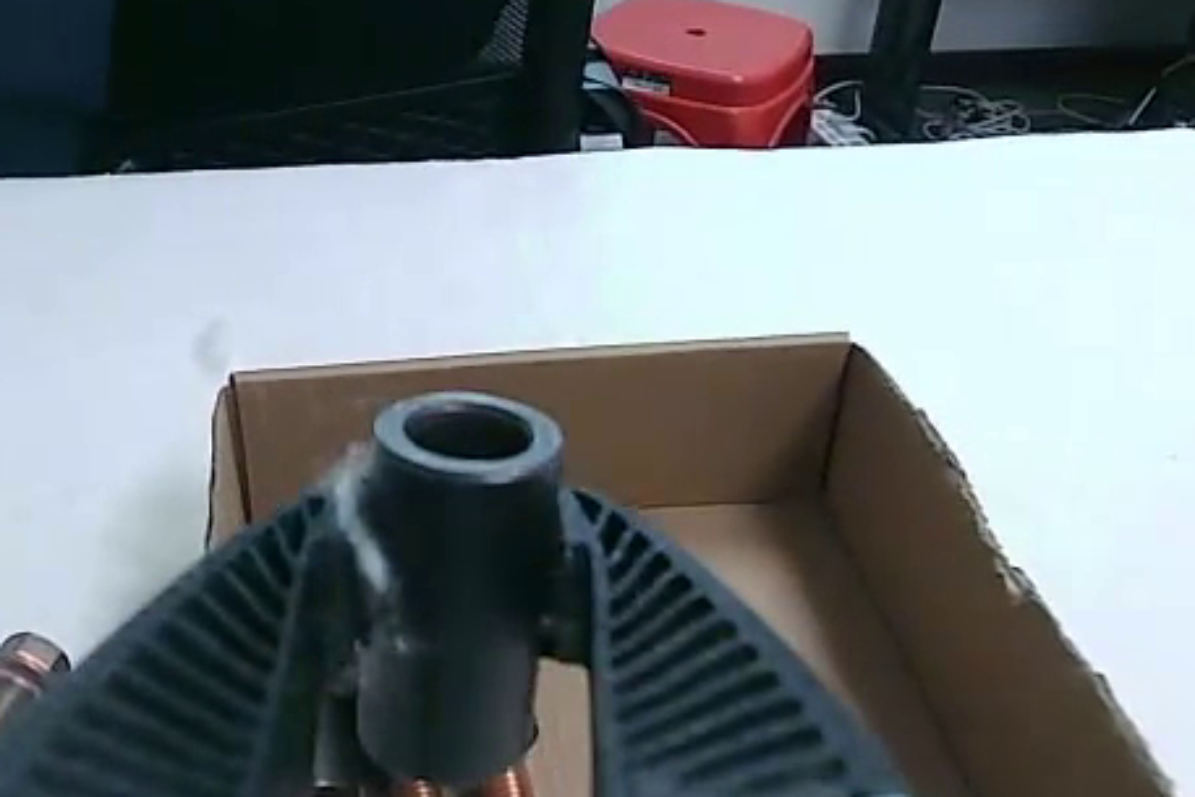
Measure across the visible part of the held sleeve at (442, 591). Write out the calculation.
True span ≈ 2.1 cm
Opposite edges: (370, 597), (568, 581)
Span in pixels = √((568 - 370)² + (597 - 581)²) = 199 px
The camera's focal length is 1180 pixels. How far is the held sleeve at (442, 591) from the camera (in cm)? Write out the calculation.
Distance = focal length · true span / span in pixels = 1180 · 2.1 / 199 = 12.5 cm
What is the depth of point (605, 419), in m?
0.280
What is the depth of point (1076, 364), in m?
0.352
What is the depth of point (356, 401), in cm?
26.7
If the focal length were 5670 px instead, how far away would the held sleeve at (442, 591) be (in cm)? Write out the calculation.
Distance = focal length · true span / span in pixels = 5670 · 2.1 / 199 = 59.8 cm
